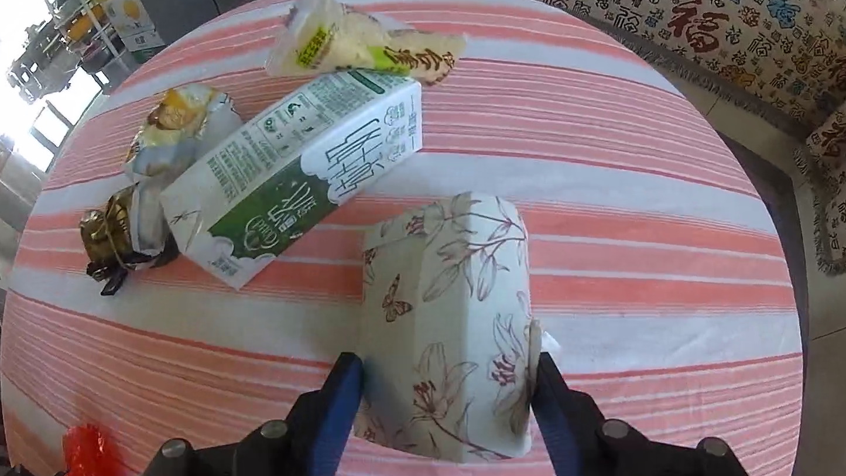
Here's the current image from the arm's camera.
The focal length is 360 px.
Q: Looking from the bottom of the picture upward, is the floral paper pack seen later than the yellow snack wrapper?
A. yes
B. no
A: B. no
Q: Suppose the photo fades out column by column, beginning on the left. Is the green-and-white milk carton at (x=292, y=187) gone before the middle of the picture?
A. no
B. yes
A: B. yes
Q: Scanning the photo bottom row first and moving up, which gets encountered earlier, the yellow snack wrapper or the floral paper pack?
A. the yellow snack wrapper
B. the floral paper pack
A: B. the floral paper pack
